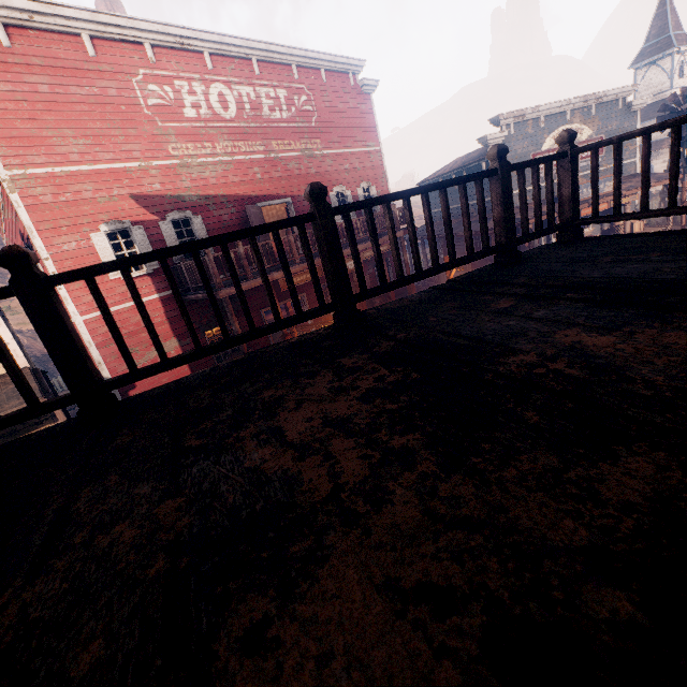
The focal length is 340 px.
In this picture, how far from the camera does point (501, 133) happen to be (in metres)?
17.8

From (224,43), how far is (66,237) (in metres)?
8.90

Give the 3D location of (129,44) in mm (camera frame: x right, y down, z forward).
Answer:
(-6570, -9172, 10539)

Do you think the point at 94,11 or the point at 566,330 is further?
the point at 94,11

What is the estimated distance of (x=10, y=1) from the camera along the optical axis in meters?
8.52

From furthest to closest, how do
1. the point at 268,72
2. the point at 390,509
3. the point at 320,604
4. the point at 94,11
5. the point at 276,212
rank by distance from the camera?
the point at 276,212 > the point at 268,72 > the point at 94,11 > the point at 390,509 > the point at 320,604

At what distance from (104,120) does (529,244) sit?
61.6 ft

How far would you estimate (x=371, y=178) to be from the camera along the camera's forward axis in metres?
18.3

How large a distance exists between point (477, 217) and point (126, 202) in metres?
17.7

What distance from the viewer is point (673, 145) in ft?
9.39

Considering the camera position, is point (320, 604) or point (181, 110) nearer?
point (320, 604)

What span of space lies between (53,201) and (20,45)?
3846 mm

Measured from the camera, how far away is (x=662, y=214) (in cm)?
306

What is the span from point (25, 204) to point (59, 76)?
147 inches

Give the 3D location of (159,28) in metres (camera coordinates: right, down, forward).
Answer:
(-5.78, -9.90, 10.79)

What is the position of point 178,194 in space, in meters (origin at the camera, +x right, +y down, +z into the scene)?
(-5.65, -5.10, 11.77)

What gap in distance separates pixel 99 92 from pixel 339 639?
14263 millimetres

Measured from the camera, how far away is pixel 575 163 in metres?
3.60

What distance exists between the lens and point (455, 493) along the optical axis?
98 centimetres

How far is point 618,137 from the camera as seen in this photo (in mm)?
3150

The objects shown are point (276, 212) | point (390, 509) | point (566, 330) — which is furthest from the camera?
point (276, 212)

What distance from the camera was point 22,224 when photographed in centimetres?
967

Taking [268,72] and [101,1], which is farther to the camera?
[101,1]
